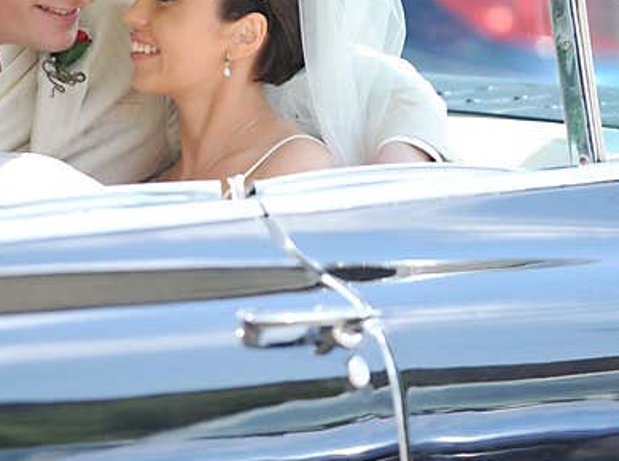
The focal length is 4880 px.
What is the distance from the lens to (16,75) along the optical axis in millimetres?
7493

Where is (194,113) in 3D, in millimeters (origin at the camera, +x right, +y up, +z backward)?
(-167, 171, -7125)

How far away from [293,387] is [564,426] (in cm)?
44

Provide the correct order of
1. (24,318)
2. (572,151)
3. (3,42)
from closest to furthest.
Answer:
1. (24,318)
2. (572,151)
3. (3,42)

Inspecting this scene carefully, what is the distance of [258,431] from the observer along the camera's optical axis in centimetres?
493

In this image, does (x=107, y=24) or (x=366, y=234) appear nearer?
(x=366, y=234)

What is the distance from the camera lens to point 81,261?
16.6ft

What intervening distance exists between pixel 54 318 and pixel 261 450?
9.8 inches

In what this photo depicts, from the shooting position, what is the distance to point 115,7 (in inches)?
296

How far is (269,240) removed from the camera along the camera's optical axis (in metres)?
5.33

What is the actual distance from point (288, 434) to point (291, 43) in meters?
2.11

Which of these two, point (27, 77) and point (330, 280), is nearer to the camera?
point (330, 280)

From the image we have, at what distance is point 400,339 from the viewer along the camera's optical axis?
5.19 metres

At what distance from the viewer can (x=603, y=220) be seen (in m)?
5.79

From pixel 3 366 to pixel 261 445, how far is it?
1.05 feet

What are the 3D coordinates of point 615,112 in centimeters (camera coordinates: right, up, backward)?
(39, 15, -626)

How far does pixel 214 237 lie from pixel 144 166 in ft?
6.41

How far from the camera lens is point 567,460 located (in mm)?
5314

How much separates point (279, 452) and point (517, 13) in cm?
620

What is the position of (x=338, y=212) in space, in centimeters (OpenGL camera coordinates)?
(3, 2, -555)

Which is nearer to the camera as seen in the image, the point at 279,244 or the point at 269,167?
the point at 279,244

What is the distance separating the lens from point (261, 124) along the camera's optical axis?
6951 mm

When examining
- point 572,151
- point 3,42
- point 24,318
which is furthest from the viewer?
point 3,42
